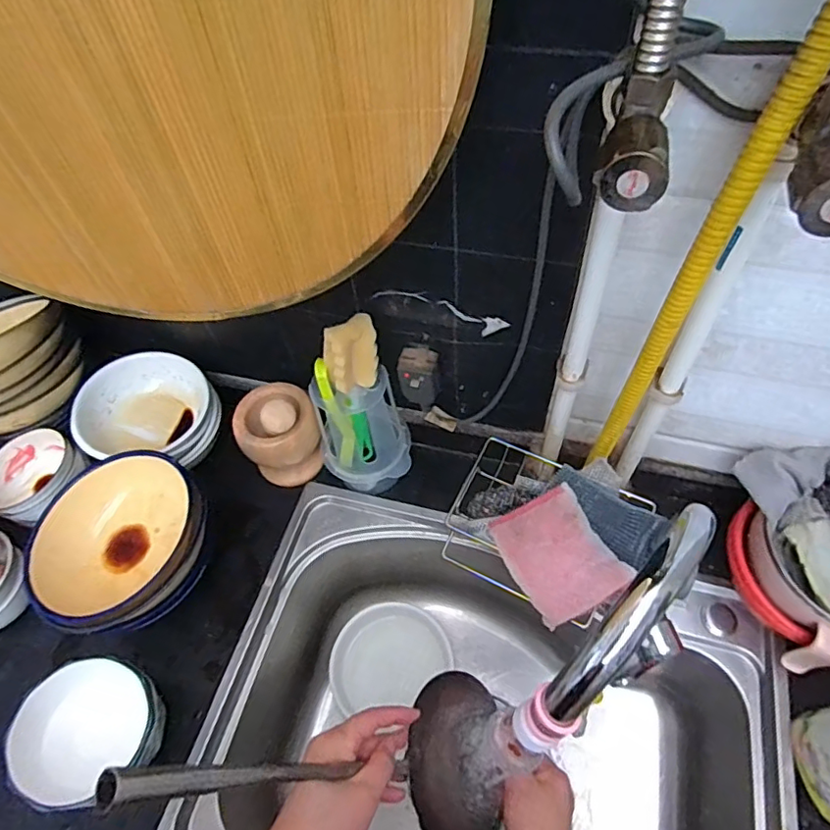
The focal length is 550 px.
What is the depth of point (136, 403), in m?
0.70
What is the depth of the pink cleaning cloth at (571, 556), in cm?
50.0
